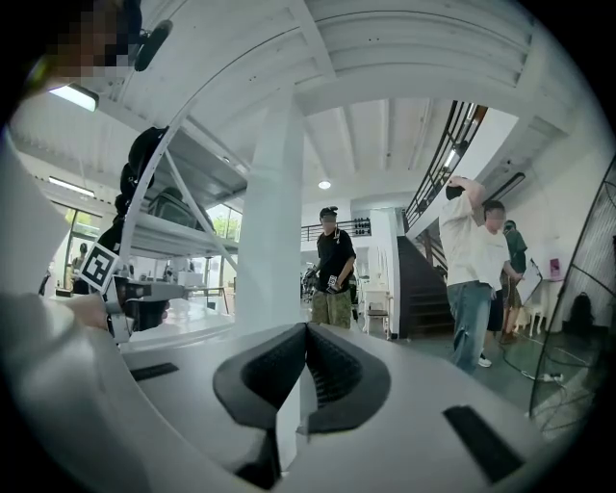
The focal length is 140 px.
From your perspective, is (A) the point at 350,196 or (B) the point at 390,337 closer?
(B) the point at 390,337

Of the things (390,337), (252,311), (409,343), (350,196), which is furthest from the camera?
(350,196)

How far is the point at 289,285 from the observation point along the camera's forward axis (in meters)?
0.631

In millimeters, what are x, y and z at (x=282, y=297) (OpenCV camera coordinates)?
(-109, 202, 581)

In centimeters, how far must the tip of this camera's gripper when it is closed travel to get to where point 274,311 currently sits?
48.5

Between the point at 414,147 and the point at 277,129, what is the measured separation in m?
5.297

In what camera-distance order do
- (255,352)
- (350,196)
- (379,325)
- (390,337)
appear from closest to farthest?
1. (255,352)
2. (390,337)
3. (379,325)
4. (350,196)

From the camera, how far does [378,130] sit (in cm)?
329.7

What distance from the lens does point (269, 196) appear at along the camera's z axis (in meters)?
0.611

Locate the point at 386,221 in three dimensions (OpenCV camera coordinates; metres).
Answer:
(1.306, -0.449, 2.238)

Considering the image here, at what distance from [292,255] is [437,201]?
132.86 inches

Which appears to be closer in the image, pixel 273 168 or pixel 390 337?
pixel 273 168

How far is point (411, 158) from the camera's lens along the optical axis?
3972mm

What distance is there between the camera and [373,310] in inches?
87.58

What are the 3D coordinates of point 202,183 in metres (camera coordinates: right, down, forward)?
(-0.711, -0.438, 0.795)

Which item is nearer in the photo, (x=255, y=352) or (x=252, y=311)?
(x=255, y=352)

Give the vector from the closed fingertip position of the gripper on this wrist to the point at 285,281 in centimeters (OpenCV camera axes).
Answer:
(-9.3, 8.9, 50.2)

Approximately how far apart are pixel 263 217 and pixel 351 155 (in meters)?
5.090

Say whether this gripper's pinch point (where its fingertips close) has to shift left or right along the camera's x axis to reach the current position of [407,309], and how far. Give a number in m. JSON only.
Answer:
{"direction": "right", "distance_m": 1.530}

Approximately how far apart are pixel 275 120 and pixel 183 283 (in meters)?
2.849

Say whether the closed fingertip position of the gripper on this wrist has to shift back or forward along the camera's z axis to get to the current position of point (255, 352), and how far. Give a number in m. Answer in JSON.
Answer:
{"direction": "back", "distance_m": 0.041}

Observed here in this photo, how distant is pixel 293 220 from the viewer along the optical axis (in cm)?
68.9

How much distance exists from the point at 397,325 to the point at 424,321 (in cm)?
52.9

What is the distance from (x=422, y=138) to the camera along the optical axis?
117.09 inches

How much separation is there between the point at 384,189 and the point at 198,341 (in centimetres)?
627.1

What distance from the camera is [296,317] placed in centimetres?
66.5

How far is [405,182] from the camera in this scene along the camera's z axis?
4.672 metres
